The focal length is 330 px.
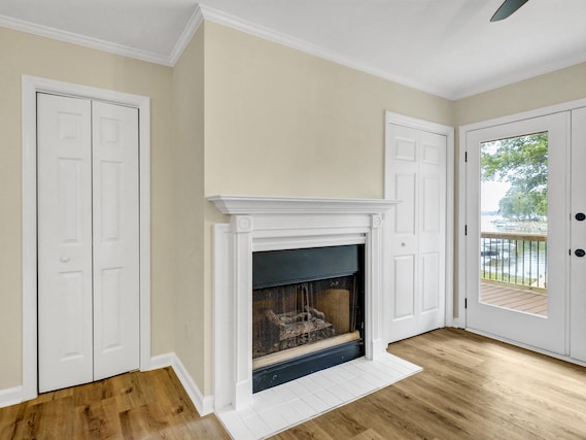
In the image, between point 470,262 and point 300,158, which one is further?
point 470,262

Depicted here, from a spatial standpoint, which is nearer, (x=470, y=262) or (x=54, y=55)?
(x=54, y=55)

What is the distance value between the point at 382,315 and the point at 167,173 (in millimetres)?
2159

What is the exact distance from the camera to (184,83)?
94.5 inches

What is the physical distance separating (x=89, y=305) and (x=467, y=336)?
3.40m

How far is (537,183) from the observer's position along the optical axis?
9.56 ft

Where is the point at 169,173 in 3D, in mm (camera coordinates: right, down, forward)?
(-1004, -376, 2686)

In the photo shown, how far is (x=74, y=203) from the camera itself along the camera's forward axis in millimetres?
2370

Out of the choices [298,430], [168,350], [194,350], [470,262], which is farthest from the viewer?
[470,262]

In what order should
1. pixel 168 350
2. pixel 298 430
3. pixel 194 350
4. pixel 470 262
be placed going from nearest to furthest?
pixel 298 430, pixel 194 350, pixel 168 350, pixel 470 262

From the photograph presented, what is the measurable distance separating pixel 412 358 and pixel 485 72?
2.63m

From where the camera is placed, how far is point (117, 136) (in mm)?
2507

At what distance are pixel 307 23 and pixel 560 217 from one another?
8.53ft

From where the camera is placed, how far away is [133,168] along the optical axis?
2.56 m

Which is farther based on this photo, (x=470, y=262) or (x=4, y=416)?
(x=470, y=262)

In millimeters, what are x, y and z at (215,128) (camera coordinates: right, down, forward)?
(-487, -578, 2083)

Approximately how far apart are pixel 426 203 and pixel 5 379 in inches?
144

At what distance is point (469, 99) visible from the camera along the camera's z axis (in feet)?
11.2

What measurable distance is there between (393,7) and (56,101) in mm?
2344

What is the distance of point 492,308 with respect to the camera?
324 cm

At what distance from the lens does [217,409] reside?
2061 mm

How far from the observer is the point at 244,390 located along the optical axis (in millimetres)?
2104

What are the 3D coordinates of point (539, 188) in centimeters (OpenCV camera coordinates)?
(219, -28, 290)
